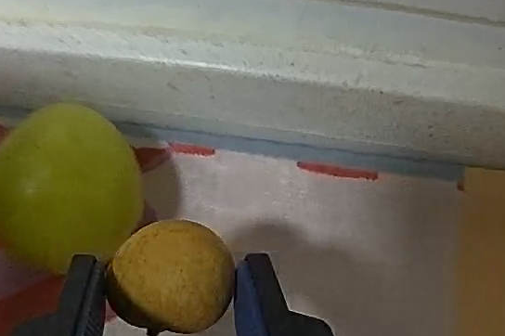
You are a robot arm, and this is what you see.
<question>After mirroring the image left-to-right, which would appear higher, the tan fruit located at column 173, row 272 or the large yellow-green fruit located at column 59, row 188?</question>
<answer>the large yellow-green fruit</answer>
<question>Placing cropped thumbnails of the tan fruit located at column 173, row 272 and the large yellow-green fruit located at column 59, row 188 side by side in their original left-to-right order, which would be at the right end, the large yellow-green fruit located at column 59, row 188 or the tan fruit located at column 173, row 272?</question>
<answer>the tan fruit</answer>
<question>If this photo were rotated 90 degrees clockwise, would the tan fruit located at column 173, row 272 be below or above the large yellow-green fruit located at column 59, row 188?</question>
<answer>below</answer>
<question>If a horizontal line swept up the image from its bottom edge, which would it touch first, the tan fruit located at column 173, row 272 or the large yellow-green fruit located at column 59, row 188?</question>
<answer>the tan fruit</answer>
